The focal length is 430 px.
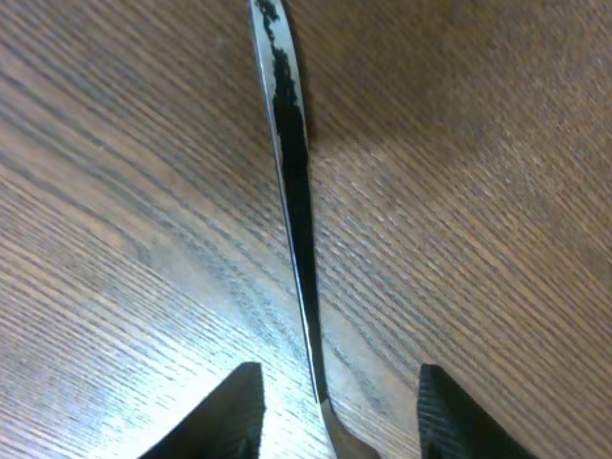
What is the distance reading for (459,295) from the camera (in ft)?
0.46

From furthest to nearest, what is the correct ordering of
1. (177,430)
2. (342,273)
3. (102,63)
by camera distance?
1. (342,273)
2. (102,63)
3. (177,430)

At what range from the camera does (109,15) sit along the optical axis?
0.361ft

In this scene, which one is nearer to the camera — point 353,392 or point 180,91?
point 180,91

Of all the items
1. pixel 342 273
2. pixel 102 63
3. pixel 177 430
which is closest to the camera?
pixel 177 430

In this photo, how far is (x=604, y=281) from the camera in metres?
0.14

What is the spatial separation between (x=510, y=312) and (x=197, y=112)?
121mm

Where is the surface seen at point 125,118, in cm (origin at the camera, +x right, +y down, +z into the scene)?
(-4.8, -3.0, 11.7)

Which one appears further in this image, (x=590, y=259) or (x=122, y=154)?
(x=590, y=259)

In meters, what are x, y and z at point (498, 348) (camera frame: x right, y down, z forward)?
(0.069, 0.043, 0.148)

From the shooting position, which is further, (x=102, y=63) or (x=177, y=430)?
(x=102, y=63)

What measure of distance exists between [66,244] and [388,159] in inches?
3.78

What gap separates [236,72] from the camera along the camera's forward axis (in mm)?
116

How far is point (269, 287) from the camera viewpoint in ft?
0.44

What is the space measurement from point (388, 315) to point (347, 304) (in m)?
0.01

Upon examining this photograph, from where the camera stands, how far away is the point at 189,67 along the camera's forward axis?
115 millimetres

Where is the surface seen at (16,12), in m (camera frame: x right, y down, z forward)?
(-0.071, -0.053, 0.109)

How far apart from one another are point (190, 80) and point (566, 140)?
0.12 metres

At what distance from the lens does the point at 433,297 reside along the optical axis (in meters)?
0.14

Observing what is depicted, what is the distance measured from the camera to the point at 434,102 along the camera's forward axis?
12.3cm

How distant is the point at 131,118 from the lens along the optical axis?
4.61 inches

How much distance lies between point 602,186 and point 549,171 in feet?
0.07

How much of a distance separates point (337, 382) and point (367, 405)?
0.01 meters
